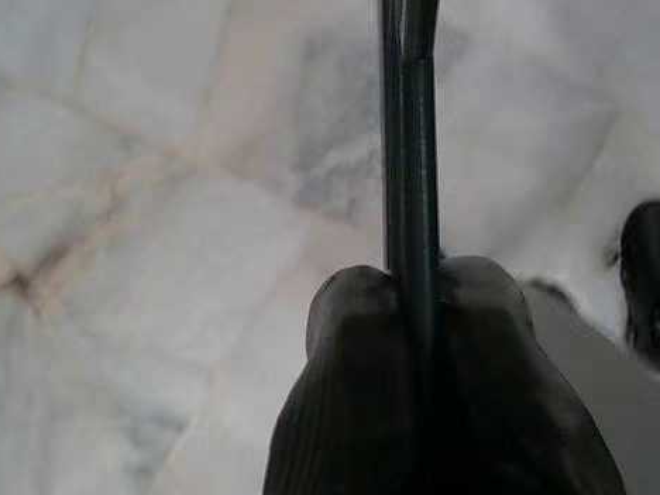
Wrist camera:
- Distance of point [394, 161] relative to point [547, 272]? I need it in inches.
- 23.3 inches
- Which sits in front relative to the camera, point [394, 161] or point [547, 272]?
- Point [394, 161]
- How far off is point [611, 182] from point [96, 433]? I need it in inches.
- 26.4 inches
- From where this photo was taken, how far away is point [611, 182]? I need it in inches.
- 23.7 inches
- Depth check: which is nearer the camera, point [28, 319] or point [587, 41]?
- Point [587, 41]
